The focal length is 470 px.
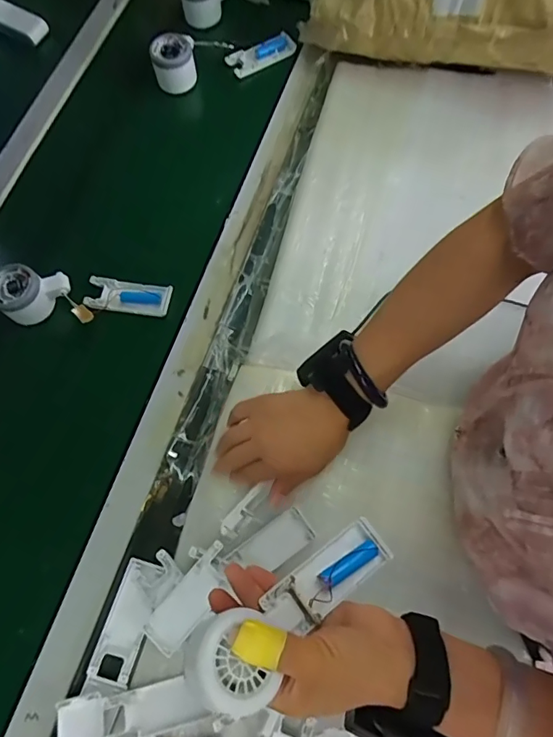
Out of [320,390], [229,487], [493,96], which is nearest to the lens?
[320,390]

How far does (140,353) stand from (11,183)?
0.305m

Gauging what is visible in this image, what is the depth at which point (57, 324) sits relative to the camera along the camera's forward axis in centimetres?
58.3

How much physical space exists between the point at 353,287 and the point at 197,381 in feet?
0.716

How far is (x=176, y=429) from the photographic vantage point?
526 millimetres

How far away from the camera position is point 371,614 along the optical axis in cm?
32.7

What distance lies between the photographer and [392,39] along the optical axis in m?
0.639

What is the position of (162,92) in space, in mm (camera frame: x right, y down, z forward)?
(-169, -410, 696)

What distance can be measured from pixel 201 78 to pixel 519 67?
44.9cm

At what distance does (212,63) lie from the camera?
2.260 ft

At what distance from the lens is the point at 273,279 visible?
577 mm

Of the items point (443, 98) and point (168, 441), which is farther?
point (443, 98)

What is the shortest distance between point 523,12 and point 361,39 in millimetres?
197

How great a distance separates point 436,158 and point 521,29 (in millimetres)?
212

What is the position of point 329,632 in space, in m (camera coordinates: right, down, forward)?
(0.034, 0.171, 0.303)

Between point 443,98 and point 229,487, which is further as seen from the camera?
point 443,98

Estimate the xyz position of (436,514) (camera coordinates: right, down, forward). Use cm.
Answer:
(16.0, 14.6, 46.9)

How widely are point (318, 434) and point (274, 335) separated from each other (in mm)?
175

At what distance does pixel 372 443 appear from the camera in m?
0.497

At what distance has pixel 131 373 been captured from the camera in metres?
0.598

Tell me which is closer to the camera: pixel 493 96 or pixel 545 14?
pixel 545 14

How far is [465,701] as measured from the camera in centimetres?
30.4

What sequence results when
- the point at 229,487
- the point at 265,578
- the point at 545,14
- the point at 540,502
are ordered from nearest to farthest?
the point at 540,502
the point at 265,578
the point at 229,487
the point at 545,14
